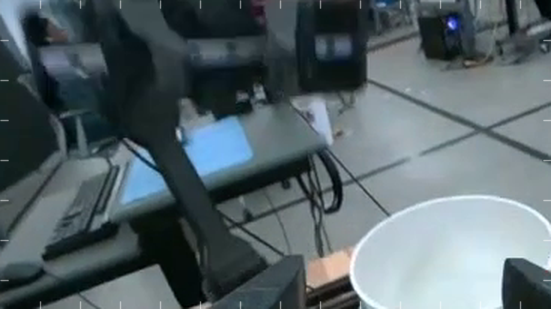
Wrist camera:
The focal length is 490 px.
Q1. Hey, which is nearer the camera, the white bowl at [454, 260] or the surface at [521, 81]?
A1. white bowl at [454, 260]

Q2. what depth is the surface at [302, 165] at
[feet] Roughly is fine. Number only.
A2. 3

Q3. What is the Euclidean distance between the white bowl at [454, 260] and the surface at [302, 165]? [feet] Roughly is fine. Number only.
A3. 2

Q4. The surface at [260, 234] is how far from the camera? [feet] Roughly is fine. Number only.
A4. 8

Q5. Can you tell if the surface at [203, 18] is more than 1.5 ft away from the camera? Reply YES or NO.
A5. NO

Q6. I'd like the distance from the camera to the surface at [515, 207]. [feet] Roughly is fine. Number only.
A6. 1

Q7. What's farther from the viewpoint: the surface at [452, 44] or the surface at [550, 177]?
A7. surface at [452, 44]

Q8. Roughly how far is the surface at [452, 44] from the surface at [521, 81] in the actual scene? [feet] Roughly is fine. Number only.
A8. 4

